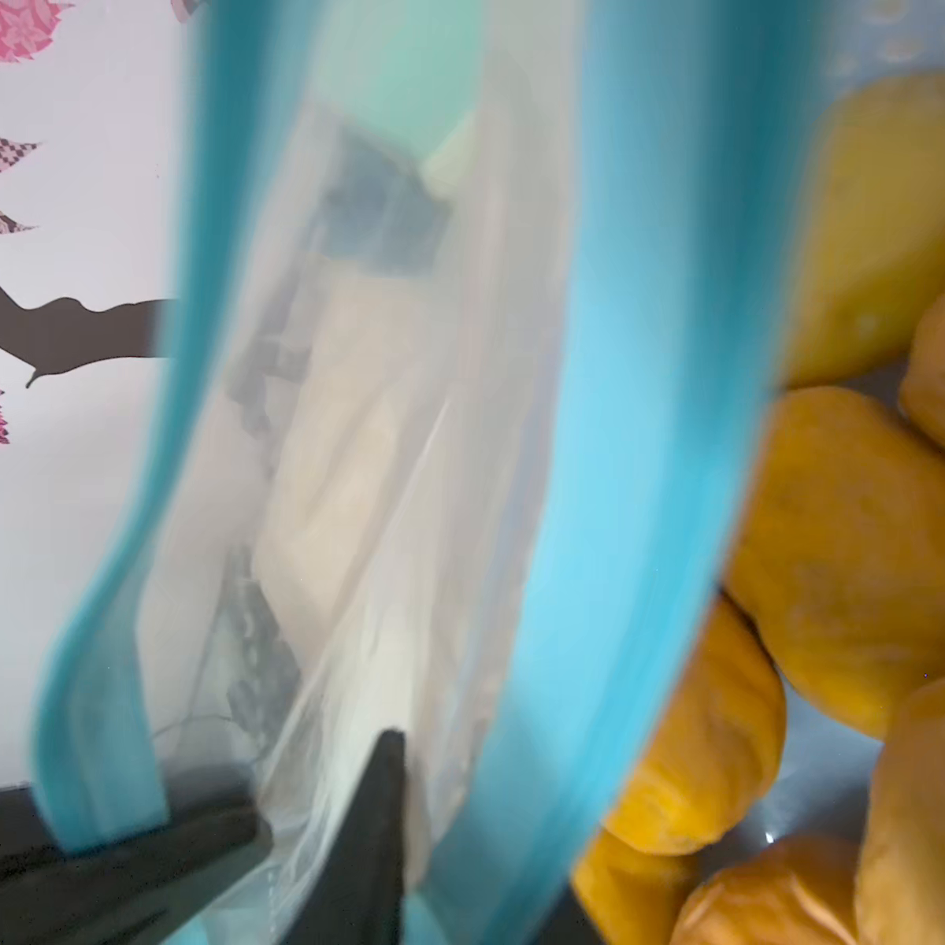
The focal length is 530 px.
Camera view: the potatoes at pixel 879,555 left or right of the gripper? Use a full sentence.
To reach the potatoes at pixel 879,555, the hand has to go right.
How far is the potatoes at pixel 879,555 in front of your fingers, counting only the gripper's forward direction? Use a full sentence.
Projected onto the approach axis, the distance from the fingertips to the potatoes at pixel 879,555 comes to 1.5 inches.
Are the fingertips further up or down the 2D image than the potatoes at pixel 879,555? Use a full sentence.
The fingertips are further down in the 2D image.
